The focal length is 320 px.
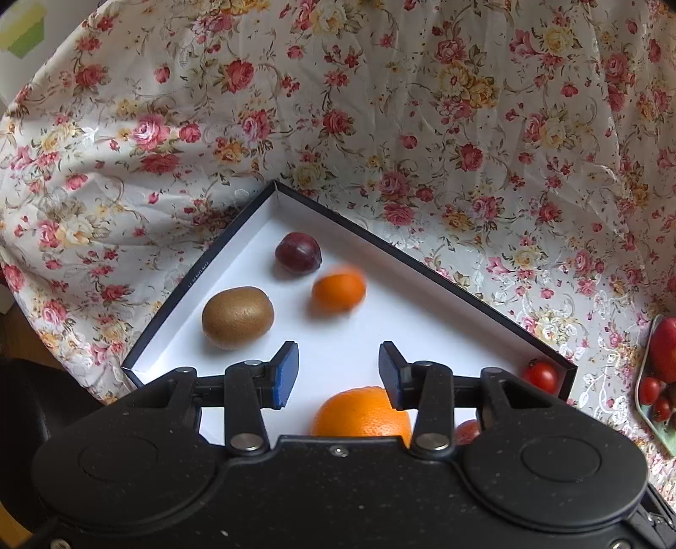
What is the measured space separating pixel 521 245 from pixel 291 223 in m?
0.232

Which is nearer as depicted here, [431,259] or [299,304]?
[299,304]

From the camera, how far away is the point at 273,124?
235mm

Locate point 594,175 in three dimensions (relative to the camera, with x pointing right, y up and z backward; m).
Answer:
(0.250, 0.099, -0.226)

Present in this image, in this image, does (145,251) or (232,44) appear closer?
(232,44)

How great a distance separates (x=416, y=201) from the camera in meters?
0.285

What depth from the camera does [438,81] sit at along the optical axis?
0.670ft

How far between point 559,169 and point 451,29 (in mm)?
163

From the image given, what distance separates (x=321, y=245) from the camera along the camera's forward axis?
0.286 m

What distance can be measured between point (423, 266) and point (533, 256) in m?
0.145

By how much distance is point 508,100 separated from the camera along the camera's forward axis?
0.203 meters

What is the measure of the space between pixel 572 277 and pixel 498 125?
0.189m

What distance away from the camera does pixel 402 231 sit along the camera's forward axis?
0.300 m

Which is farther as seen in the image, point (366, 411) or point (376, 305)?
point (376, 305)

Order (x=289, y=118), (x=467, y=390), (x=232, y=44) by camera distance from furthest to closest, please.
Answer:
(x=289, y=118)
(x=232, y=44)
(x=467, y=390)

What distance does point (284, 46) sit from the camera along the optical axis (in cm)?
18.6

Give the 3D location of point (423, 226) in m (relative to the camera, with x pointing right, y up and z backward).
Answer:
(0.080, 0.047, -0.298)

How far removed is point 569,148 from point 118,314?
0.455 m

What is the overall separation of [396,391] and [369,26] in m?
0.237

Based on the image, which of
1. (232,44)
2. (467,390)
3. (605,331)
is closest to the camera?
(467,390)

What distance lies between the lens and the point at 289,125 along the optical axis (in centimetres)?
24.0

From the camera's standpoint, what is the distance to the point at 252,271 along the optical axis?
10.88 inches

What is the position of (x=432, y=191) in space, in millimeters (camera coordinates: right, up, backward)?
(83, 76, -275)
